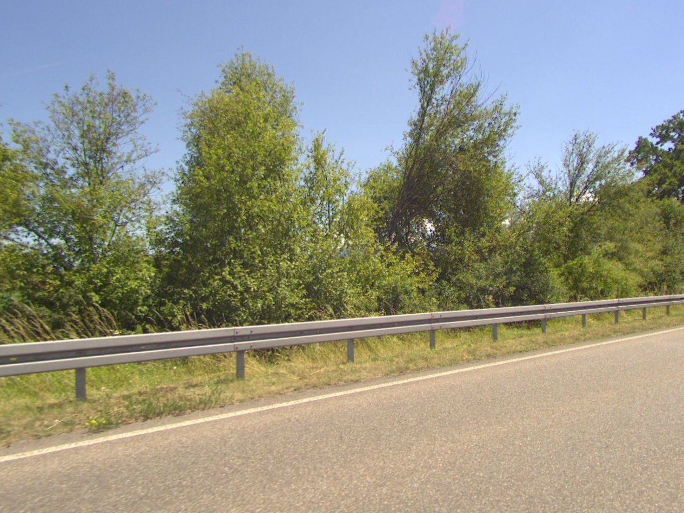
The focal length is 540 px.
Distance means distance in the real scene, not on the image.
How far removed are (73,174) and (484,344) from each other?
8411mm

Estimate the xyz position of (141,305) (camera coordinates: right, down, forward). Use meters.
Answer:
(-4.28, 1.01, 11.41)

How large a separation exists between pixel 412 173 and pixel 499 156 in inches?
142

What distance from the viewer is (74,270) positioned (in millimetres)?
9285

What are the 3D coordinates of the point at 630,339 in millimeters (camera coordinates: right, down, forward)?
(6211, 1718, 11686)

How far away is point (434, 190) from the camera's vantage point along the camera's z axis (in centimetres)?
2189

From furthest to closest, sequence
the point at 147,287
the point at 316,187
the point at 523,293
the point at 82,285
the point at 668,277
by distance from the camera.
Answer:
the point at 668,277
the point at 523,293
the point at 316,187
the point at 147,287
the point at 82,285

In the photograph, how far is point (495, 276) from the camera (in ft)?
55.1

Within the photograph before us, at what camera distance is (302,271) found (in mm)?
11222

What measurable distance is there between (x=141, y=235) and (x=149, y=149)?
6.84 feet

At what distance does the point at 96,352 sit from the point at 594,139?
85.4 ft

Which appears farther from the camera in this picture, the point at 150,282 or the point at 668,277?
the point at 668,277

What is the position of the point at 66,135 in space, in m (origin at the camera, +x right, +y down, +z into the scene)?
(-5.23, -2.20, 10.18)

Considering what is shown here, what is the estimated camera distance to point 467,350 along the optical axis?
9524 millimetres

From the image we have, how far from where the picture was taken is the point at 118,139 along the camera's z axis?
1131 cm

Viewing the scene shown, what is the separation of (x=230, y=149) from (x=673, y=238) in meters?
26.2

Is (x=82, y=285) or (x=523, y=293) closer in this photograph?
(x=82, y=285)

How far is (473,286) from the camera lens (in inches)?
645

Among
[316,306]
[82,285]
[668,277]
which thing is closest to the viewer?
[82,285]

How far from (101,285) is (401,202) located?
46.7ft

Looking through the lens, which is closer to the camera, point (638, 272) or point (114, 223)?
point (114, 223)

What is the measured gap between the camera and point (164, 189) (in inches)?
397

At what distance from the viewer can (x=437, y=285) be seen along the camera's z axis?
16422 mm
